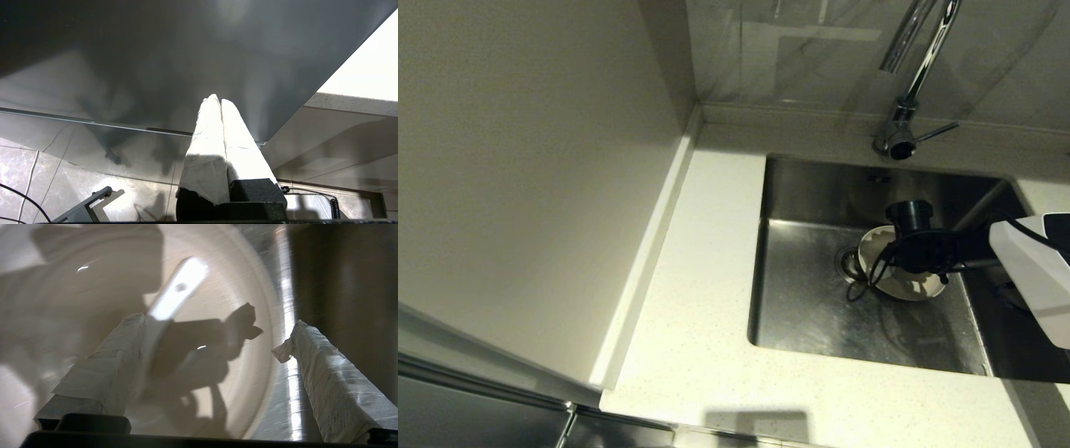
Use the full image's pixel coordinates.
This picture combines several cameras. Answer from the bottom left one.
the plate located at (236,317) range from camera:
18.3 cm
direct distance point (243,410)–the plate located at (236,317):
8.9 cm
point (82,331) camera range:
13.5 cm
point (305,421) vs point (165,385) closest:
point (165,385)
